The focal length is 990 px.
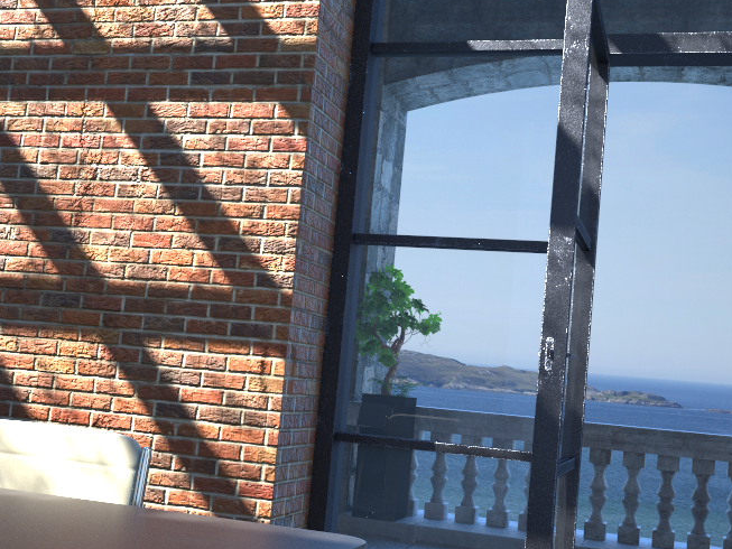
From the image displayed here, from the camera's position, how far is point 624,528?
6.92 m

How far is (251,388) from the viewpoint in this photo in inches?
148

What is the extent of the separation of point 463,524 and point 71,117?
7.58 ft

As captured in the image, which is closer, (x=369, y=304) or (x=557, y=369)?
(x=557, y=369)

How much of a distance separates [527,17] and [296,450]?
6.56 feet

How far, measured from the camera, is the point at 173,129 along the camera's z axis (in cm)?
400

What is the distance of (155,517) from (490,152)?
8.59 ft

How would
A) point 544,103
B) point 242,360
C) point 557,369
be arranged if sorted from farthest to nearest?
point 544,103 → point 242,360 → point 557,369

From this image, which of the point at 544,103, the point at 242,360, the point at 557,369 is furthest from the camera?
the point at 544,103

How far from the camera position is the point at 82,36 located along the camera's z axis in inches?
165

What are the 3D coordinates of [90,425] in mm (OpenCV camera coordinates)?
(-1093, 599, 3941)

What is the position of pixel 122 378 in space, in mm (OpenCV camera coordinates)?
(-959, 410, 3926)

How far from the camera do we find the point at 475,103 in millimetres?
4134

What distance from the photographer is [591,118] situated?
3740mm

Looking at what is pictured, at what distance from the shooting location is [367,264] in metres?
4.19

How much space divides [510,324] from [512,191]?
544 mm

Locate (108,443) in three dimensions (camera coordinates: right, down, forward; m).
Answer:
(-0.60, 0.39, 2.30)

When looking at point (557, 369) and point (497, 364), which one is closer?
point (557, 369)

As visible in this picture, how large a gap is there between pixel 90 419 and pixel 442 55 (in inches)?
81.8

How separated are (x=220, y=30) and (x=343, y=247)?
39.0 inches

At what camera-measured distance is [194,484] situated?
3.77 meters

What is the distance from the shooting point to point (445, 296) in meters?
4.07
